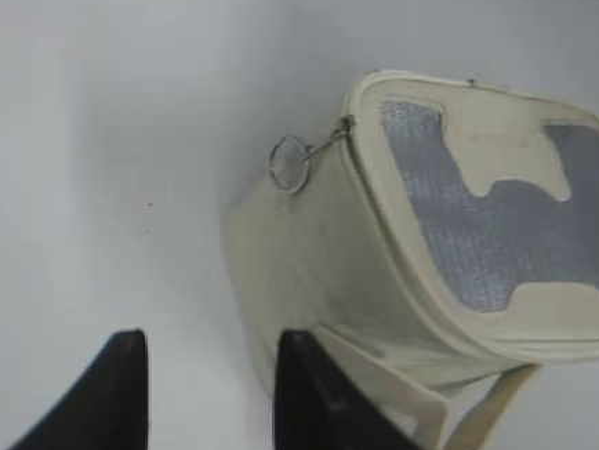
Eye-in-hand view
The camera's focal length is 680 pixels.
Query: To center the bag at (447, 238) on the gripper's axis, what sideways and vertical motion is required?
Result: Right: 10.7 centimeters, down: 5.3 centimeters
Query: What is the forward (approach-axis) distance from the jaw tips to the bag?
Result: 17.9 centimeters
